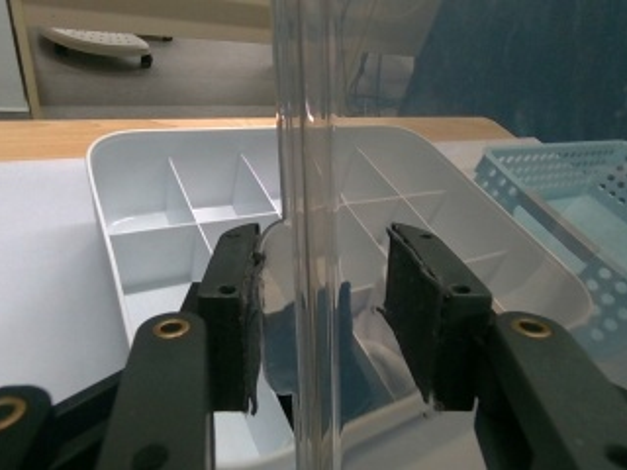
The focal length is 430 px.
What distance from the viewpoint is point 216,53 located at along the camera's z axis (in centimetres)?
208.8

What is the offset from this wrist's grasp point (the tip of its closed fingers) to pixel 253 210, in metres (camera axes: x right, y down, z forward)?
(-0.051, -0.028, 0.234)

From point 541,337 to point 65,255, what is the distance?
314 millimetres

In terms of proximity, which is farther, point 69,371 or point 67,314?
point 67,314

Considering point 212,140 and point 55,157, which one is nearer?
point 212,140

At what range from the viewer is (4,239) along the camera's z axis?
0.290 metres

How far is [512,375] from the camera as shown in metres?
0.061

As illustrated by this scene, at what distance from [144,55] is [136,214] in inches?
68.12

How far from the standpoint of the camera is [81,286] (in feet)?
0.926

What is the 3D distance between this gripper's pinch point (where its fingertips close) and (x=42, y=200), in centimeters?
30.7

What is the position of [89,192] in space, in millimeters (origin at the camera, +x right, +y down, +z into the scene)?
(-190, -36, 345)

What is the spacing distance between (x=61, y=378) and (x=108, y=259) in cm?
7.9

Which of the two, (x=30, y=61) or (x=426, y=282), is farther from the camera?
(x=30, y=61)

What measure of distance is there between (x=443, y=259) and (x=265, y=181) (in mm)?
312

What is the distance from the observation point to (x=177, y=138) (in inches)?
12.59

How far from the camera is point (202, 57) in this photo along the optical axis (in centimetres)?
200.6

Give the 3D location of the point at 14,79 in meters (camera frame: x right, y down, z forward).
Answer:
(-0.876, -0.457, 1.177)

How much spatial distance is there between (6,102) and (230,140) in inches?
49.52

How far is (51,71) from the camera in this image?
5.107 ft

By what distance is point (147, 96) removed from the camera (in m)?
1.631

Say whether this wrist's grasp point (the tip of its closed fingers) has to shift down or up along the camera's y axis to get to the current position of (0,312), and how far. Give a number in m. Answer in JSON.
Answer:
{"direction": "down", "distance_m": 0.041}

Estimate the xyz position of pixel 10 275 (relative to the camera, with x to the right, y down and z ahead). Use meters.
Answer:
(-0.205, 0.027, 0.272)

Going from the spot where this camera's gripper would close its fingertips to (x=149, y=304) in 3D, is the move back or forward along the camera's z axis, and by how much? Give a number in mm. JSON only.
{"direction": "forward", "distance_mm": 172}

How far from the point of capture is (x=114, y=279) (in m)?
0.212

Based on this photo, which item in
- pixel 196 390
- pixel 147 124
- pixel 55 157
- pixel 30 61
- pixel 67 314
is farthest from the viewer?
pixel 30 61

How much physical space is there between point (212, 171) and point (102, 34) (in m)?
1.671

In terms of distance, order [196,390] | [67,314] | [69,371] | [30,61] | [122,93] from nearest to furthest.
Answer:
[196,390] < [69,371] < [67,314] < [30,61] < [122,93]
